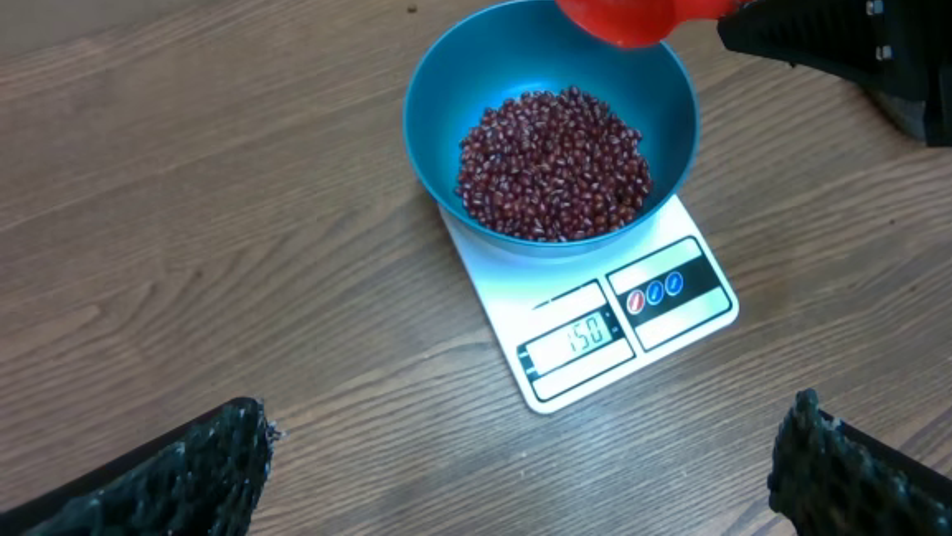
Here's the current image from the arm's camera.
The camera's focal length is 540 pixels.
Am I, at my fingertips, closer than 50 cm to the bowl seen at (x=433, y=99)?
Yes
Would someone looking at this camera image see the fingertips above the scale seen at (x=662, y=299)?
No
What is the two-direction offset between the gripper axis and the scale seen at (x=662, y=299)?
Right: 8.6 cm, down: 11.5 cm
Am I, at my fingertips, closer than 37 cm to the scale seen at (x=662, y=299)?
Yes
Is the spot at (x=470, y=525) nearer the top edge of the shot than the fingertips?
No
